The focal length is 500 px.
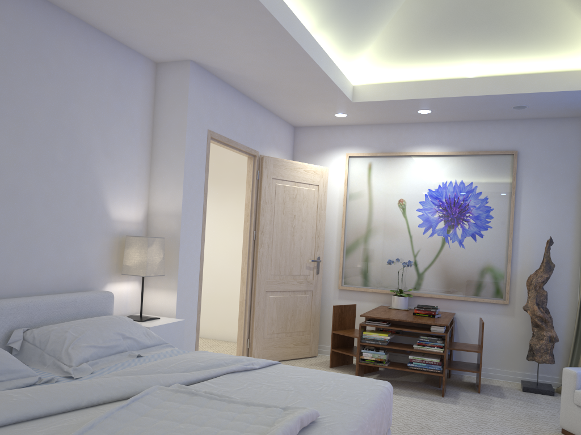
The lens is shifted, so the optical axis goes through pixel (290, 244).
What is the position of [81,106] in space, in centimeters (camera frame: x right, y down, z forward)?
(-131, -86, 315)

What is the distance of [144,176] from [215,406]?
2297mm

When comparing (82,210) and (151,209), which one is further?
(151,209)

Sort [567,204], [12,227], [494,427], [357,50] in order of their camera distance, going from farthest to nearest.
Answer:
[567,204], [357,50], [494,427], [12,227]

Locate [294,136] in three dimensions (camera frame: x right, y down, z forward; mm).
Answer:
(41, -1212, 5644)

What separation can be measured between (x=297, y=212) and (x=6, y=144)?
2.90 m

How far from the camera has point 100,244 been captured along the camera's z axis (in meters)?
3.37

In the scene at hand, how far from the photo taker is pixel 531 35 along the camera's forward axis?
12.6ft

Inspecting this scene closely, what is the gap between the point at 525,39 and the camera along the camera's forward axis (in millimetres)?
3894

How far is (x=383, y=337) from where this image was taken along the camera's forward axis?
4333mm

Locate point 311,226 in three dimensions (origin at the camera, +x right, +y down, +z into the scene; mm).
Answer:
(215, -183, 5215)

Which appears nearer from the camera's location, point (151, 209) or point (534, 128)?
point (151, 209)

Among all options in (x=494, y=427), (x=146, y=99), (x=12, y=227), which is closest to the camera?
(x=12, y=227)

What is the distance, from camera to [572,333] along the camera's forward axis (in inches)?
181

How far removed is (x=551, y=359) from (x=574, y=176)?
1.68 m

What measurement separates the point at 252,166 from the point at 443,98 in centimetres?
182

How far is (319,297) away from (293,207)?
3.33 ft

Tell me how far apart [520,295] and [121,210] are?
3646mm

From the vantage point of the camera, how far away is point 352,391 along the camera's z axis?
2.35 metres

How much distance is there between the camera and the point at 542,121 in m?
4.71

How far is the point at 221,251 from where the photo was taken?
5.96 metres

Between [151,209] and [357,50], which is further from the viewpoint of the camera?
[357,50]

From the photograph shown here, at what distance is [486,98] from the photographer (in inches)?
165
